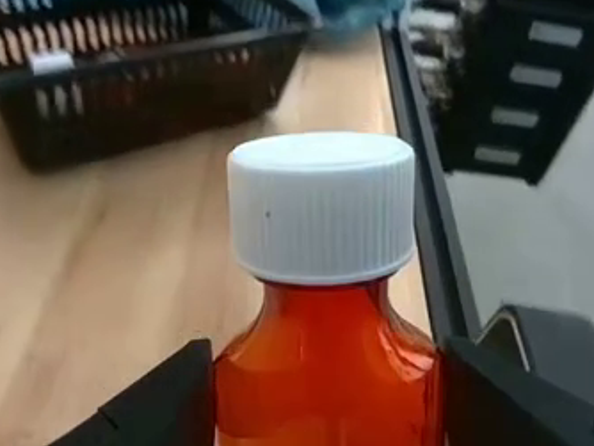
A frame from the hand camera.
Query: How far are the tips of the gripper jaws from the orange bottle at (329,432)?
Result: 1.8 cm
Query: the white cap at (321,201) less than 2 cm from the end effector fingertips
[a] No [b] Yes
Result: a
